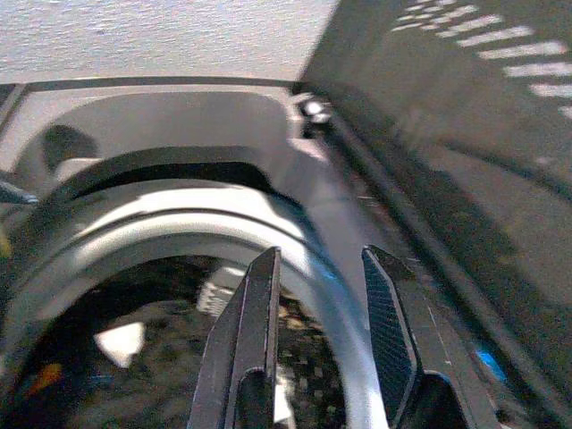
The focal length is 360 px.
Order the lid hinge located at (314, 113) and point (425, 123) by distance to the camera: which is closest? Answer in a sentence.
I'd say point (425, 123).
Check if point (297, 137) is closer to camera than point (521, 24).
no
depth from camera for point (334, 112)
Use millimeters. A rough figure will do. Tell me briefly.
383 mm from the camera.
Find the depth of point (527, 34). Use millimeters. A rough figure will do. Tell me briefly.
About 222 mm from the camera.
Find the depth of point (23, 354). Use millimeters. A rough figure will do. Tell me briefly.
Looks like 334 mm.
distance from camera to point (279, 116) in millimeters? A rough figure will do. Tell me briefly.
Estimated at 413 mm.
